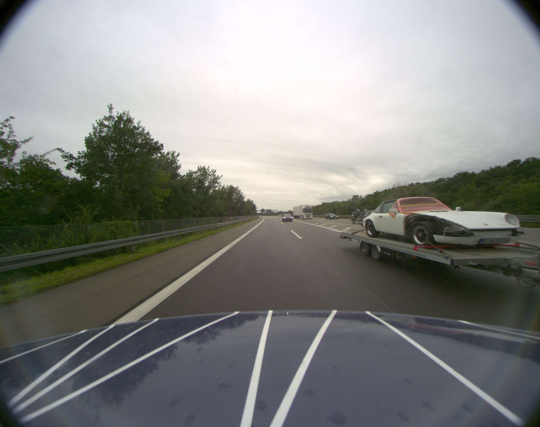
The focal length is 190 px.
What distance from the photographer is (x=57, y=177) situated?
1005cm

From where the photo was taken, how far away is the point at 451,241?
338 centimetres

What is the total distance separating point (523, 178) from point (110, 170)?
55.2 ft

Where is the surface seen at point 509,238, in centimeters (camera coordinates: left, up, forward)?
(-318, -31, 253)

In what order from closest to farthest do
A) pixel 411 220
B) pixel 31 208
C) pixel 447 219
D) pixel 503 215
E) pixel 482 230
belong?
pixel 503 215 < pixel 482 230 < pixel 447 219 < pixel 411 220 < pixel 31 208

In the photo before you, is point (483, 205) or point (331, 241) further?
point (331, 241)

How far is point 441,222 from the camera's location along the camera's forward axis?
11.7 feet

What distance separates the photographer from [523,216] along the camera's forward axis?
2.42 m

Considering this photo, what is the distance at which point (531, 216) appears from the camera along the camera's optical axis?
7.69 feet

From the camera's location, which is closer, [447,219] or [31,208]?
[447,219]

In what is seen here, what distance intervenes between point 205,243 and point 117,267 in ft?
19.0

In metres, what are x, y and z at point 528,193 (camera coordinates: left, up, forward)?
(-3.22, 0.27, 2.37)

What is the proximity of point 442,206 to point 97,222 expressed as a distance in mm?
14485

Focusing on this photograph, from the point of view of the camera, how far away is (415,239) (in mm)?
6294

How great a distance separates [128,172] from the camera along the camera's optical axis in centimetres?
1216

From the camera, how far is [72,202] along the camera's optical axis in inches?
408

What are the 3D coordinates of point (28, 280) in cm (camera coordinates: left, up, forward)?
(766, -204, 599)

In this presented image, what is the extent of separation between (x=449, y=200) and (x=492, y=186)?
68cm

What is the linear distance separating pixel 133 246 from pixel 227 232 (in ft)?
36.0

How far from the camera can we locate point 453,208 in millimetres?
3362

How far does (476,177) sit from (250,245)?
870 cm

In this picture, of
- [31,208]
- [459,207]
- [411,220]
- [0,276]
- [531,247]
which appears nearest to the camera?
[531,247]

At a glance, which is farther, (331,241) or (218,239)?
(218,239)
